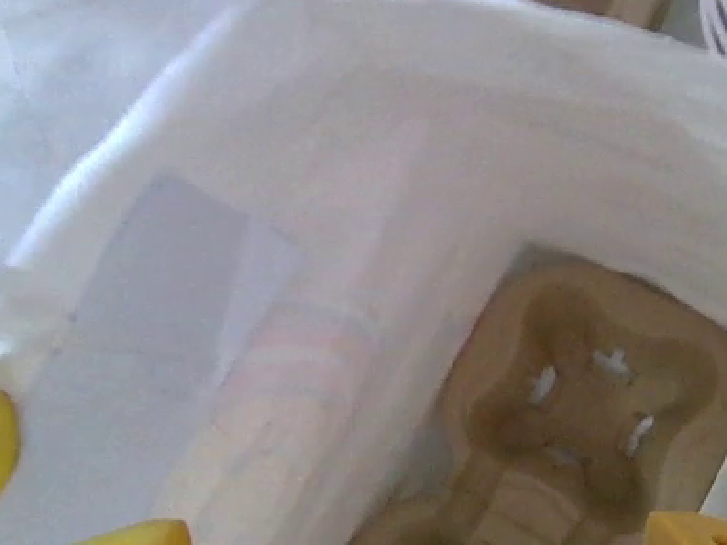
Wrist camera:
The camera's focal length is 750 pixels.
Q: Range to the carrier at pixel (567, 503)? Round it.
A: In this image, the depth of the carrier at pixel (567, 503) is roughly 0.29 m.
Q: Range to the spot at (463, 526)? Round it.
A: In this image, the depth of the spot at (463, 526) is roughly 0.30 m.
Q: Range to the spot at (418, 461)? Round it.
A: In this image, the depth of the spot at (418, 461) is roughly 0.32 m.
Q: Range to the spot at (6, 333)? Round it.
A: In this image, the depth of the spot at (6, 333) is roughly 0.13 m.
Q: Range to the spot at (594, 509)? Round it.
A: In this image, the depth of the spot at (594, 509) is roughly 0.29 m.
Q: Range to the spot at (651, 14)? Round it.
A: In this image, the depth of the spot at (651, 14) is roughly 0.29 m.
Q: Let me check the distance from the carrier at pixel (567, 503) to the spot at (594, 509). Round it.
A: The 3D distance between the carrier at pixel (567, 503) and the spot at (594, 509) comes to 0.01 m.
